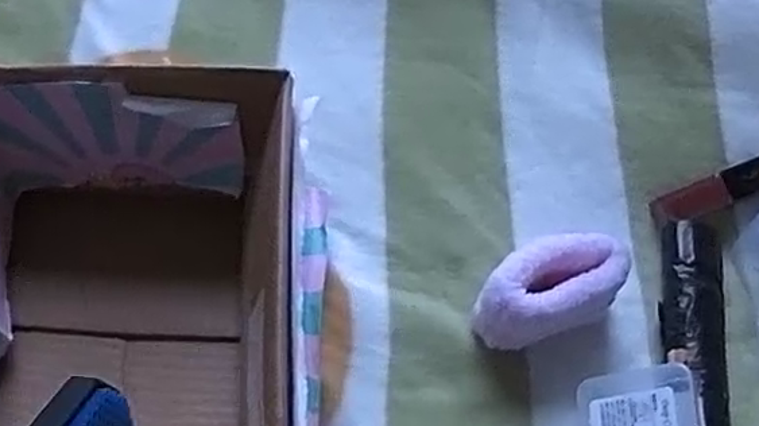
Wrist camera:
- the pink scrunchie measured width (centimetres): 5
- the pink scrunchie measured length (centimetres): 8
